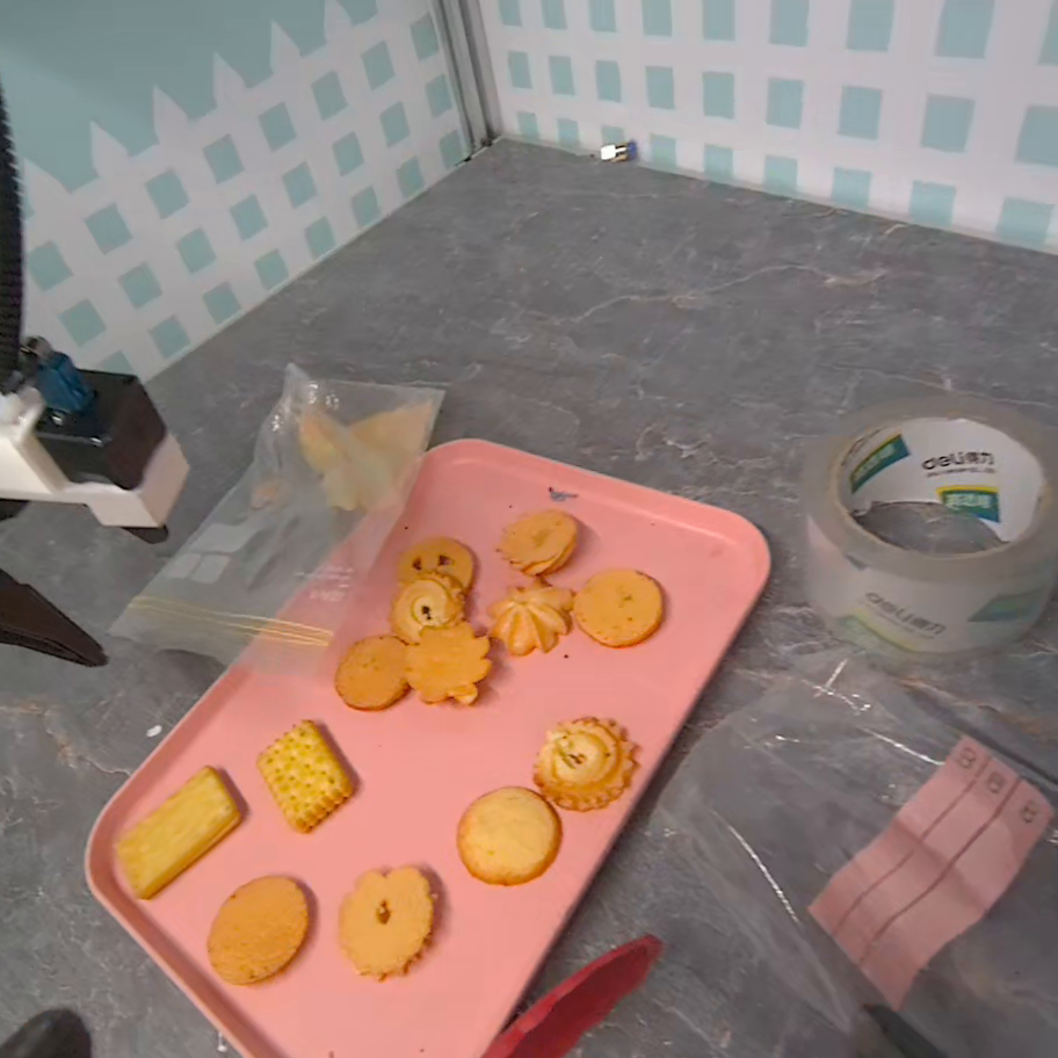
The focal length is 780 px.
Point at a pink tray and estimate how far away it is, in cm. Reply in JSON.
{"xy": [363, 1052], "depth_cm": 29.1}
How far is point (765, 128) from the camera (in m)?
0.593
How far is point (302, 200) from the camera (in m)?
0.763
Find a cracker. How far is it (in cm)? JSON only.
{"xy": [194, 816], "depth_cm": 36.7}
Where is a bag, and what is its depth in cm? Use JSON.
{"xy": [247, 594], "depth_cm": 45.9}
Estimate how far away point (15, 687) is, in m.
0.477
